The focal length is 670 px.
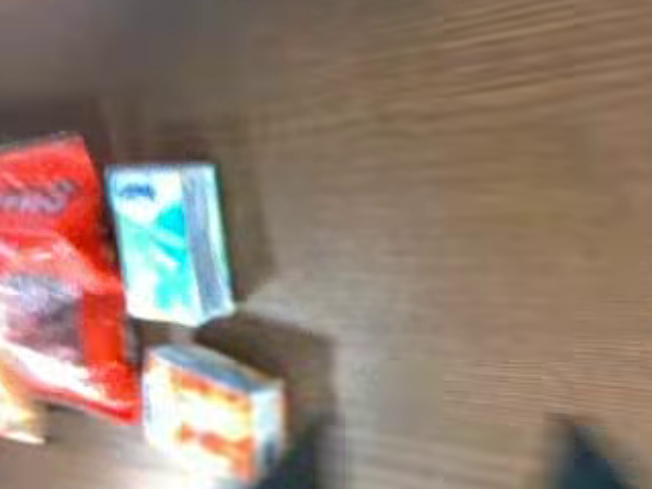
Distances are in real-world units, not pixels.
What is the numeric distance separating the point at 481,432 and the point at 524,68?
0.152 meters

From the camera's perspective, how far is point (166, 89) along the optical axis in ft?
1.142

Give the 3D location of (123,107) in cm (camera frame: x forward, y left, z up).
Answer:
(37.1, 10.5, 7.3)

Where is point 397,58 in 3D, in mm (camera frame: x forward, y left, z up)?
(263, -29, 75)

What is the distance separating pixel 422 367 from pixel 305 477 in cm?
21.2

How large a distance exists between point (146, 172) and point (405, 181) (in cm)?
13.0

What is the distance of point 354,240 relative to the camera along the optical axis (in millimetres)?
297

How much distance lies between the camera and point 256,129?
31.8 centimetres

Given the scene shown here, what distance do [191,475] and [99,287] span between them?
0.121 metres

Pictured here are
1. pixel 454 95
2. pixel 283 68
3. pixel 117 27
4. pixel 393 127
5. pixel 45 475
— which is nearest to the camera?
pixel 454 95

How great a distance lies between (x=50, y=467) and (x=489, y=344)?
1.183ft

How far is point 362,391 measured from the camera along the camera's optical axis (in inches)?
12.40

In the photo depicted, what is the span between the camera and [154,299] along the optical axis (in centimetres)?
34.6

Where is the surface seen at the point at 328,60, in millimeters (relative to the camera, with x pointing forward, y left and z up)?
(285, -2, 79)

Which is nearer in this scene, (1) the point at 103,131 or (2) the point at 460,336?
(2) the point at 460,336

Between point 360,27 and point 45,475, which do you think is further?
point 45,475

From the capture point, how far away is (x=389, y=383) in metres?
0.304

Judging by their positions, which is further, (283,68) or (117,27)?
(117,27)

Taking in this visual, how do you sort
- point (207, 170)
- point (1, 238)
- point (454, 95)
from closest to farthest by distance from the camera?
1. point (454, 95)
2. point (207, 170)
3. point (1, 238)

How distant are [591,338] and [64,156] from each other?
10.87 inches

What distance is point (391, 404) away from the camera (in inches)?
12.07

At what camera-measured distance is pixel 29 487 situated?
52.5cm

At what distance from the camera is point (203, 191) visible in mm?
332
